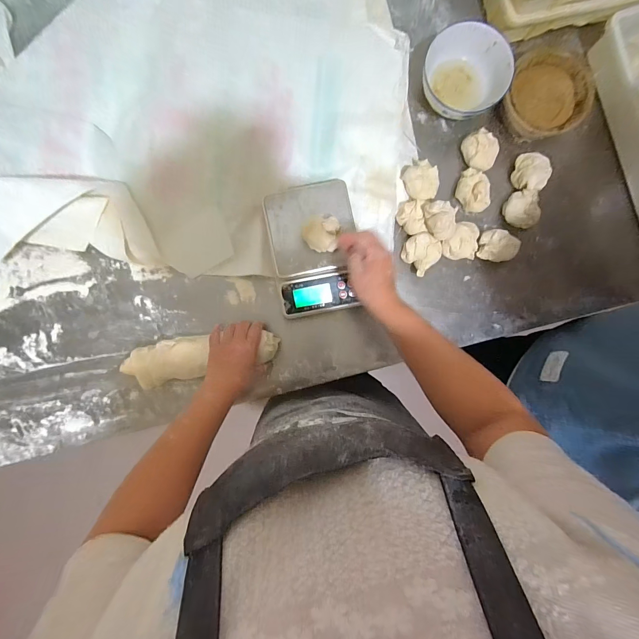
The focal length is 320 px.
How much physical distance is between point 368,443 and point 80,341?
22.72 inches

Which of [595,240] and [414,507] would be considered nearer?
[414,507]

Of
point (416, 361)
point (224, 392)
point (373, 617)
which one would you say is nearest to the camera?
point (373, 617)

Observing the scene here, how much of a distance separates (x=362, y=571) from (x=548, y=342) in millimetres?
574

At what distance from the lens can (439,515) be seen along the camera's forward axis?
0.206m

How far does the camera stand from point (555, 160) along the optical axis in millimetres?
625

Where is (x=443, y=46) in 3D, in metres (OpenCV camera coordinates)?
(0.210, -0.465, 0.543)

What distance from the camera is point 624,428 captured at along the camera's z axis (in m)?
0.417

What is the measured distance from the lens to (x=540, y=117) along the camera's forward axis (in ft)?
1.866

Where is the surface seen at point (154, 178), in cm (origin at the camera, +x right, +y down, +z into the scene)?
(-26.5, -22.8, 51.5)

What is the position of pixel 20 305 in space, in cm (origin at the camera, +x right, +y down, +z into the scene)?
(-54.3, -2.6, 58.4)

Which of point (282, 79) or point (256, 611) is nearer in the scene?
point (256, 611)

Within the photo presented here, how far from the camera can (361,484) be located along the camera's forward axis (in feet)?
0.771

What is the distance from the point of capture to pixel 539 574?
0.167 meters

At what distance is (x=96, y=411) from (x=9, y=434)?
6.35 inches

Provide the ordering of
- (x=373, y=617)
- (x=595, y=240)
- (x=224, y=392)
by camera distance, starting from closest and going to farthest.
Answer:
(x=373, y=617) → (x=224, y=392) → (x=595, y=240)

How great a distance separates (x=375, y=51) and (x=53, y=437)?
2.988ft

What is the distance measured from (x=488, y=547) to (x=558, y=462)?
130mm

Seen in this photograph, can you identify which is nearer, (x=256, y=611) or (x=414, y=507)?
(x=256, y=611)

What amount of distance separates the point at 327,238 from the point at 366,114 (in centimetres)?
27.0

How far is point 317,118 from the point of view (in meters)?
0.578

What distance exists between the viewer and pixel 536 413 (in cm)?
54.9

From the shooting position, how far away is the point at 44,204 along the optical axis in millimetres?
448
